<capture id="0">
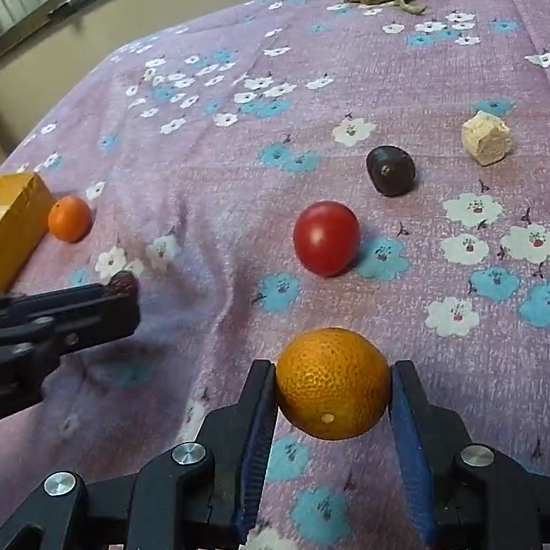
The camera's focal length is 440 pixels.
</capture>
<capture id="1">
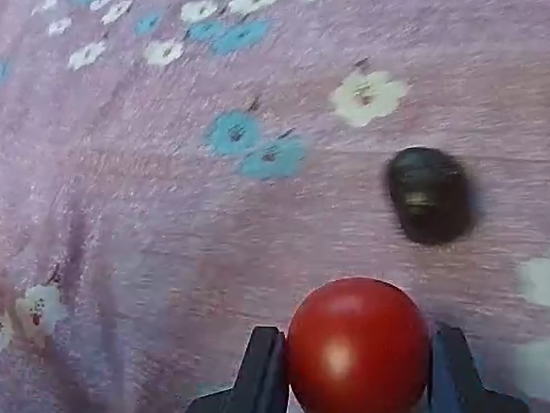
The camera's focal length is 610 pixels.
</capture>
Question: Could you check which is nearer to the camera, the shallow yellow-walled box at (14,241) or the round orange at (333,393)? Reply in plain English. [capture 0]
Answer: From the camera's viewpoint, the closer of the shallow yellow-walled box at (14,241) and the round orange at (333,393) is the round orange.

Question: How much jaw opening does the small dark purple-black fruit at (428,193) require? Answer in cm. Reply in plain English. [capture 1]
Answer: The physical width of the small dark purple-black fruit at (428,193) comes out to 2.2 cm.

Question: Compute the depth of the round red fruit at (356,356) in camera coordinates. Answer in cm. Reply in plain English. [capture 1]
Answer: The distance between the camera and the round red fruit at (356,356) comes out to 10.7 cm.

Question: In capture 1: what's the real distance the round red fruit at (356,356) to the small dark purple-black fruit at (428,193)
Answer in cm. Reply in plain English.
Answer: Straight-line distance, the round red fruit at (356,356) to the small dark purple-black fruit at (428,193): 5.9 cm.

